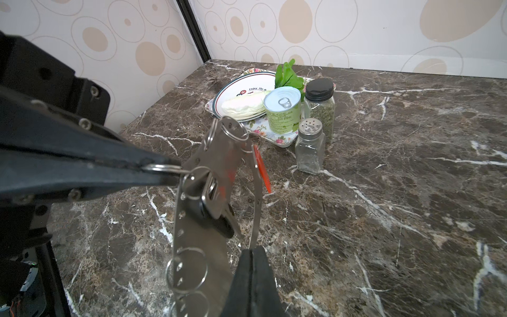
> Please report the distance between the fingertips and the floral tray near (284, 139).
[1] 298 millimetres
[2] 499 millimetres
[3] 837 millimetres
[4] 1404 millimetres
[1]
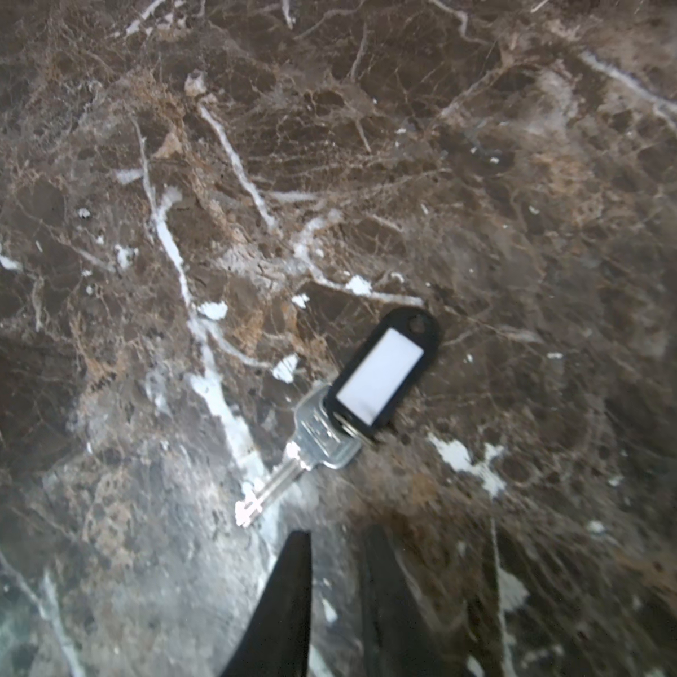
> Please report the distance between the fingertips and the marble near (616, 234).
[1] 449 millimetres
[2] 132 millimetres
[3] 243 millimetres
[2]
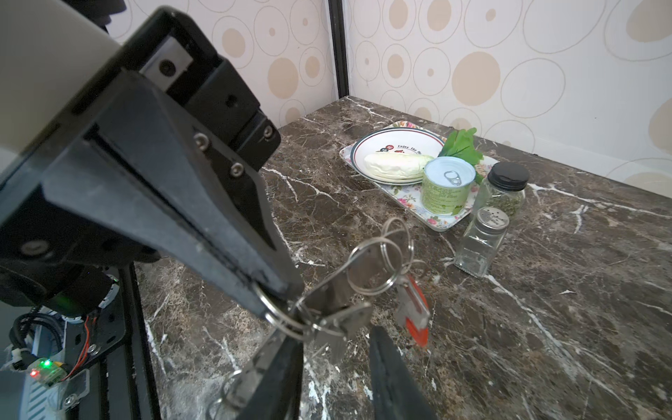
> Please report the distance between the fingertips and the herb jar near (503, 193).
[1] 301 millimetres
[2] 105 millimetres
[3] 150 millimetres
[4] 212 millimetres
[1]
